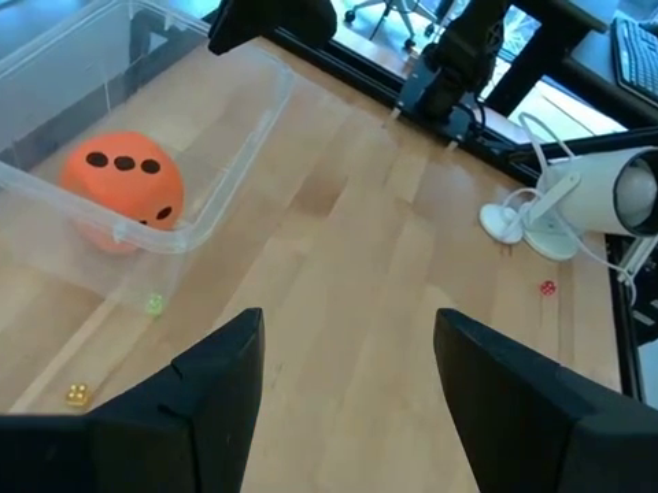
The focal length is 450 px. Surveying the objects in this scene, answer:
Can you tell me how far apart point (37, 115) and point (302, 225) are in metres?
0.294

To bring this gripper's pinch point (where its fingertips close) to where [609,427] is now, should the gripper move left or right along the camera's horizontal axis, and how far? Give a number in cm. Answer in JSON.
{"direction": "right", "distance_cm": 3.2}

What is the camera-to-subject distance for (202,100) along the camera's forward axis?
60.1 cm

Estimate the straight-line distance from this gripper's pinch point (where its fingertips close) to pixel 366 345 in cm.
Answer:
38.2

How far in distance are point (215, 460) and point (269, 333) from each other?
14.89 inches

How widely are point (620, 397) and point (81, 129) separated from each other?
52.2cm

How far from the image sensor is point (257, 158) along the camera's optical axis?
0.581m

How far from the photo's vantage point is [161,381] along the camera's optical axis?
0.223ft

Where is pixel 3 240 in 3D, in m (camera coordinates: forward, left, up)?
(0.387, 0.298, 0.006)

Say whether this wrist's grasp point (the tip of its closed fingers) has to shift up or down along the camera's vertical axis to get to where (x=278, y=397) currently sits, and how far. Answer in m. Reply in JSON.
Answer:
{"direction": "down", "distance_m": 0.120}

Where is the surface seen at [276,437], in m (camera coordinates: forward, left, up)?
(0.385, 0.047, -0.168)

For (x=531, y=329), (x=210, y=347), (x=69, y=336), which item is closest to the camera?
(x=210, y=347)

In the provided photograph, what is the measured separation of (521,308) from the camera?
0.621 m

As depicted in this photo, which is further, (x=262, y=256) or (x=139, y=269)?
(x=262, y=256)

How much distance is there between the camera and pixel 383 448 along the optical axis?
16.50 inches

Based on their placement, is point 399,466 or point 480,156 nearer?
point 399,466

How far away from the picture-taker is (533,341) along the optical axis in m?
0.591

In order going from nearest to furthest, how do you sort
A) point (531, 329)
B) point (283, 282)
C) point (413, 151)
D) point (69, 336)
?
1. point (69, 336)
2. point (283, 282)
3. point (531, 329)
4. point (413, 151)

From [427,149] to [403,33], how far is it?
2.417 metres

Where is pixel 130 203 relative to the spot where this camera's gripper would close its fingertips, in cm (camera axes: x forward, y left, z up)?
(25.6, 17.2, 5.7)

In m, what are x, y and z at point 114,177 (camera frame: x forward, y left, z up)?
(0.371, 0.185, 0.060)

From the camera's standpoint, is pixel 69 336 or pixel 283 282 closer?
pixel 69 336

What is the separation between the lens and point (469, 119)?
0.816m

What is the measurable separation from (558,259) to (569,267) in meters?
0.025

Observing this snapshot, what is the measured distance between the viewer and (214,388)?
6.7cm

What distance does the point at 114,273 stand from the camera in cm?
34.8

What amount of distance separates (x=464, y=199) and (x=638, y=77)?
0.999m
